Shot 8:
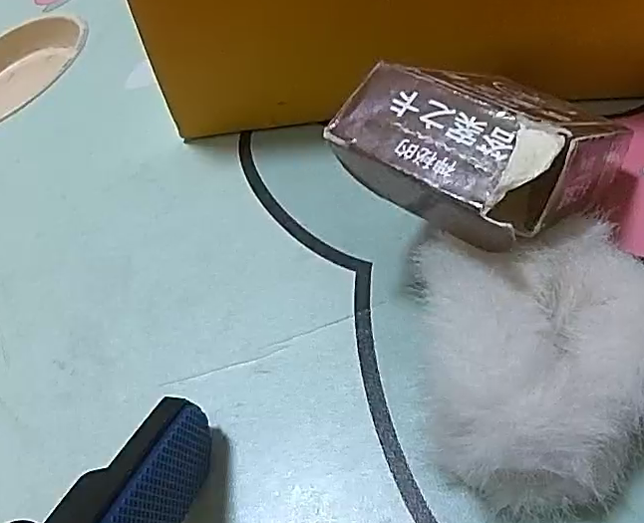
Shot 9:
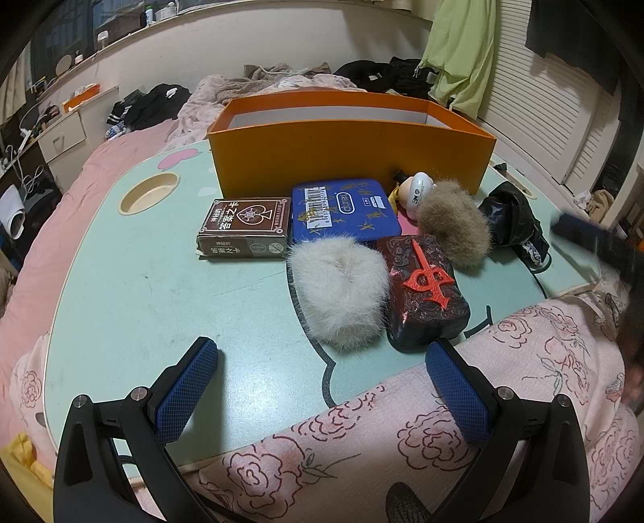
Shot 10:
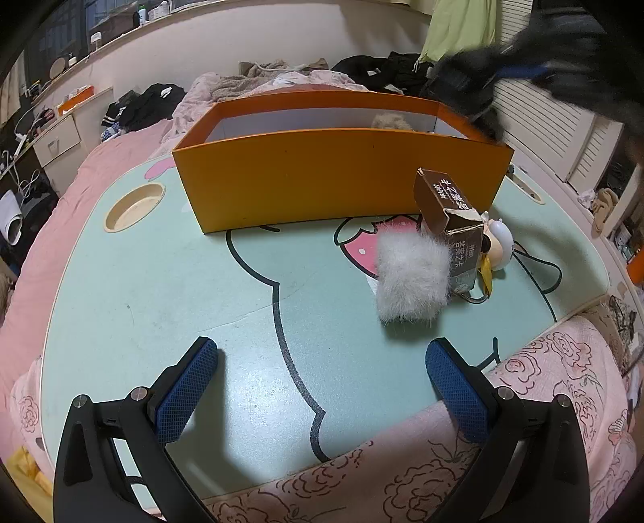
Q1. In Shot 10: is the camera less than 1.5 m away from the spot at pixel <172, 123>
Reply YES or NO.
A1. YES

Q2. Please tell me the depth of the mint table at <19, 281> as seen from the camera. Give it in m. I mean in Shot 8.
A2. 0.208 m or so.

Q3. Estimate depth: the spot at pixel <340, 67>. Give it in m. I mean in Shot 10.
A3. 0.966 m, roughly.

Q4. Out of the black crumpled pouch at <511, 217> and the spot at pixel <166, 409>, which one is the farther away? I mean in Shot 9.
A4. Probably the black crumpled pouch at <511, 217>.

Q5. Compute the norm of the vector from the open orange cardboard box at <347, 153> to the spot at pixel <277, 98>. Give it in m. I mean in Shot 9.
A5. About 0.129 m.

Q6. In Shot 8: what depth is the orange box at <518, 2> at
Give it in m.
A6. Estimated at 0.168 m.

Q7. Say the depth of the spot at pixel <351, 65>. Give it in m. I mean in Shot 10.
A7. Estimated at 0.966 m.

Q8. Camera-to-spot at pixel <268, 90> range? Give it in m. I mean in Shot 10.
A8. The camera is 0.508 m from the spot at pixel <268, 90>.

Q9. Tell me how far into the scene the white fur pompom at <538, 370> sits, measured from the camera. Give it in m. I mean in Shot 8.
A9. Depth: 0.136 m.

